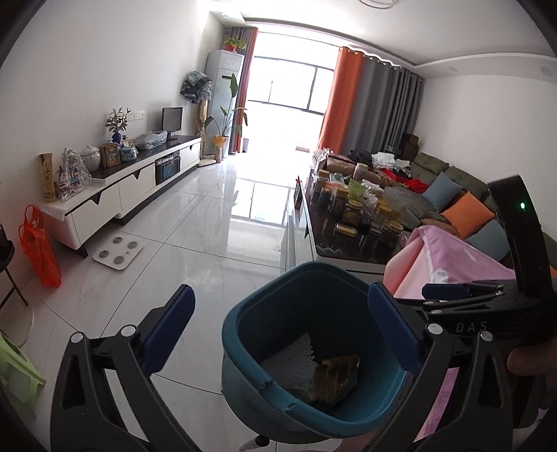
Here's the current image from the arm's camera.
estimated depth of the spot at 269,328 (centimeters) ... 26
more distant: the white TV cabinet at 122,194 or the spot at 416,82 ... spot at 416,82
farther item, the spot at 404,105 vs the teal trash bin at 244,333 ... spot at 404,105
